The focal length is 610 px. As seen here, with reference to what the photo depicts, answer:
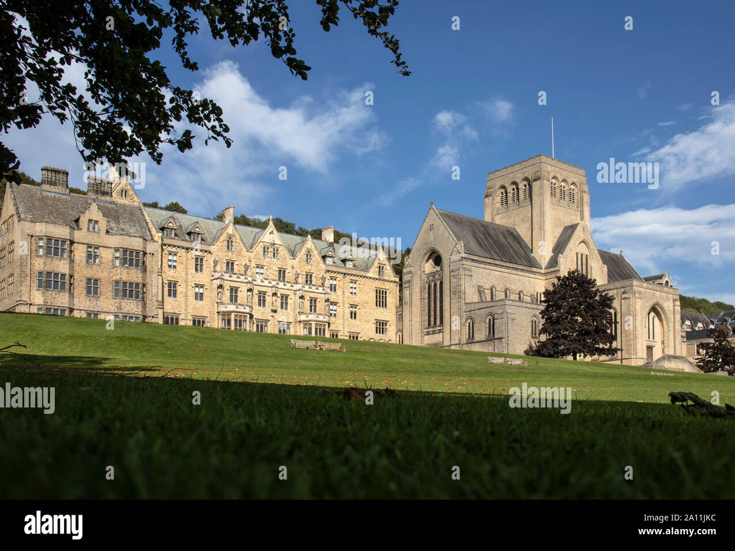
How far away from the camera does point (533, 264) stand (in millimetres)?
77160

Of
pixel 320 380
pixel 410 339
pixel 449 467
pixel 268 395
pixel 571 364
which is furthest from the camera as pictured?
pixel 410 339

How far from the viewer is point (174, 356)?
27.5 m

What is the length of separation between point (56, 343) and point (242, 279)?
35.2 m

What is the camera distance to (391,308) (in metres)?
74.4

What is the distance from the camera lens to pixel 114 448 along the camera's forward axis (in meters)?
2.87

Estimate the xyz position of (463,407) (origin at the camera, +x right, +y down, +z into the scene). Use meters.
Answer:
(0.99, 1.38, 6.30)

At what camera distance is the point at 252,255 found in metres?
63.8

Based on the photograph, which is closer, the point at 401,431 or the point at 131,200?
the point at 401,431

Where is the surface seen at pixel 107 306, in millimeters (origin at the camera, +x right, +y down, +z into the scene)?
(-22206, 2636, 51939)

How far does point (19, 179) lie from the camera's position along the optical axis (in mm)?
10690

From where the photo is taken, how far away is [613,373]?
40.6 metres

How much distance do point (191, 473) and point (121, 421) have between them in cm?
159

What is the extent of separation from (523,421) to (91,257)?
5335 cm

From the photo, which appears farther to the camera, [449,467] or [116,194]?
[116,194]

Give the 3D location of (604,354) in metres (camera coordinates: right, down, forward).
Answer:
(22.36, 7.43, 57.19)

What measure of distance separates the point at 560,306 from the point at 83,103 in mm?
55065

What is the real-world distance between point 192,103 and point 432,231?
206 ft

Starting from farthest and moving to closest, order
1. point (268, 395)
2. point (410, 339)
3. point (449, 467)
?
point (410, 339), point (268, 395), point (449, 467)

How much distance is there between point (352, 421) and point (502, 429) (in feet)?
3.56

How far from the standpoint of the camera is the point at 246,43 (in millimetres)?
10564

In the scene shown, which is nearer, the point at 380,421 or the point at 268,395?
the point at 380,421

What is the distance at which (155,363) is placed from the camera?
21.9 m
